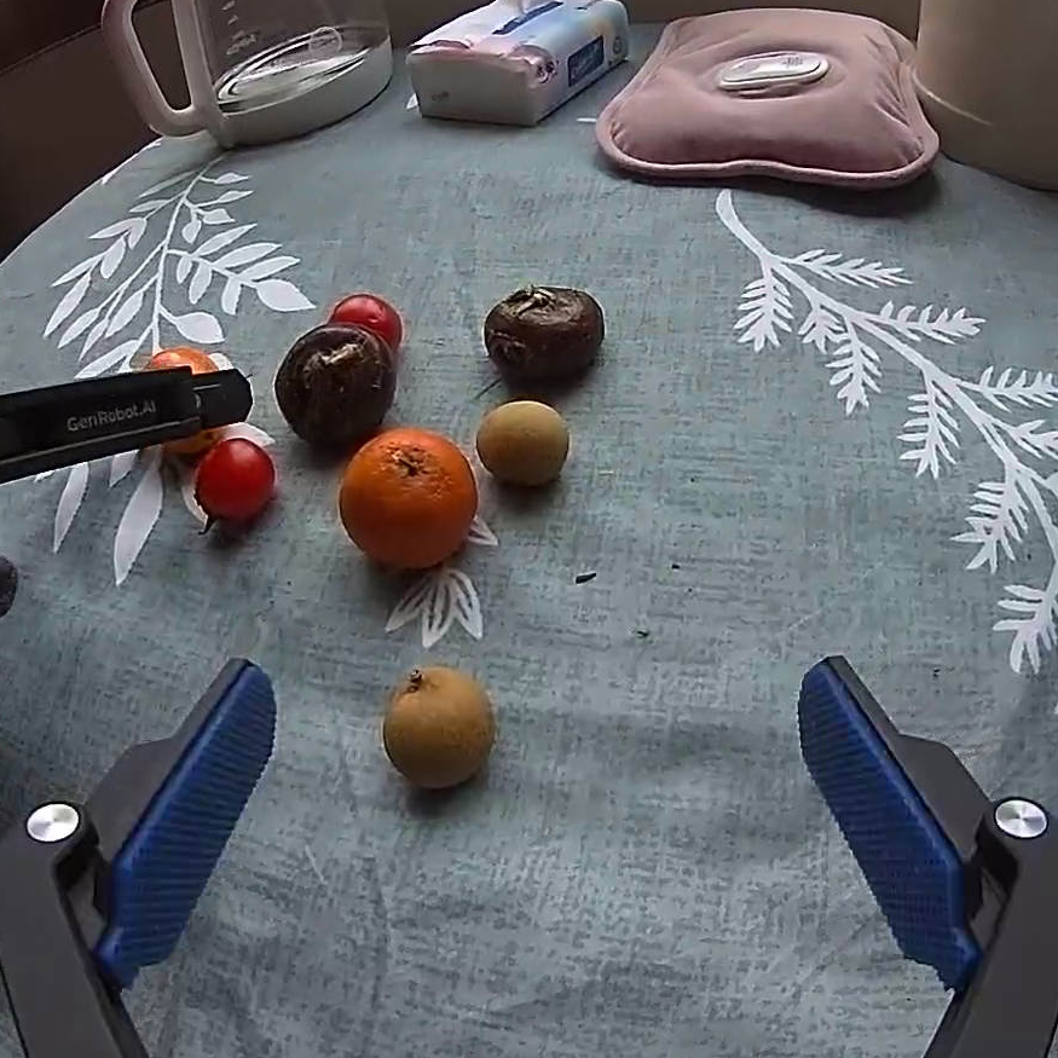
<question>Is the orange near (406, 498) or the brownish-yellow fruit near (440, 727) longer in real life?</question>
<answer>The orange.</answer>
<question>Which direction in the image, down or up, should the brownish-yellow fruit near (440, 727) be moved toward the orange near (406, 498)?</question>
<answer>Up.</answer>
